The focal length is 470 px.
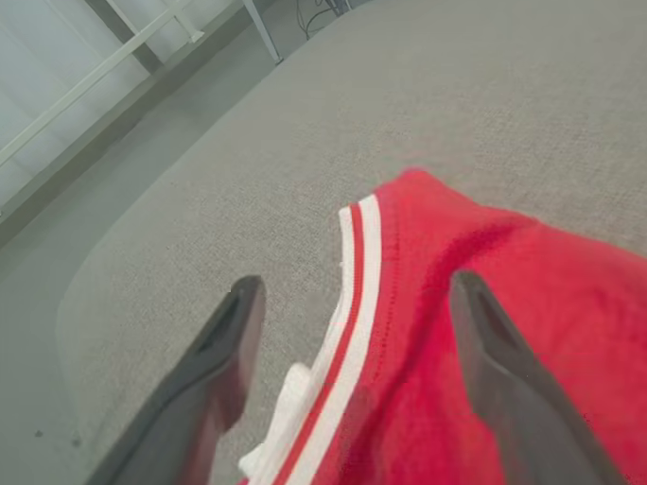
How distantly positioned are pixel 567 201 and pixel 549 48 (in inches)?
5.66

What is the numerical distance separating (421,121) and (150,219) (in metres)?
0.258

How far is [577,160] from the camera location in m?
0.207

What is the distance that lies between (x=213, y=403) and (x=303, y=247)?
7.61 inches

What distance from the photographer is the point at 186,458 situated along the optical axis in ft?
0.225

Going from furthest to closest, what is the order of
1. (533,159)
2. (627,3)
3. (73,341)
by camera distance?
(73,341) > (627,3) > (533,159)

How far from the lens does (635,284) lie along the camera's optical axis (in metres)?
0.142

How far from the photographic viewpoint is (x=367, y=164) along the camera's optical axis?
0.292 metres

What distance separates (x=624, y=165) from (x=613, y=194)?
0.056 ft

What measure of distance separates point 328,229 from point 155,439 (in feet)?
0.672

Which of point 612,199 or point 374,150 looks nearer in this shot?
point 612,199

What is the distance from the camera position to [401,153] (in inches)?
11.10

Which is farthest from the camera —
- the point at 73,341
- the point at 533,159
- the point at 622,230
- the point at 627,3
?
the point at 73,341

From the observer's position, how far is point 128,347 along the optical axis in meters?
0.310

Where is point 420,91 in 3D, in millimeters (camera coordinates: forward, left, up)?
(324, -69, 108)

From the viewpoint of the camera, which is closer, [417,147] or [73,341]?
[417,147]

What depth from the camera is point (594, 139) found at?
0.210 m

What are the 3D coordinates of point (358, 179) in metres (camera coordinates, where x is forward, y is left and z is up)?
(0.287, -0.022, 0.039)

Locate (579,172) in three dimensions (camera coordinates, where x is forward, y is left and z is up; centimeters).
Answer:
(20.1, -11.5, 3.1)

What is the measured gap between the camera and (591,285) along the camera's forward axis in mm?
147

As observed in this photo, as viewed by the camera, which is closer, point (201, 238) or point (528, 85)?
point (528, 85)

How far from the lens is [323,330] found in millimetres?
220

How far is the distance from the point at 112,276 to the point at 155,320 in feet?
0.335
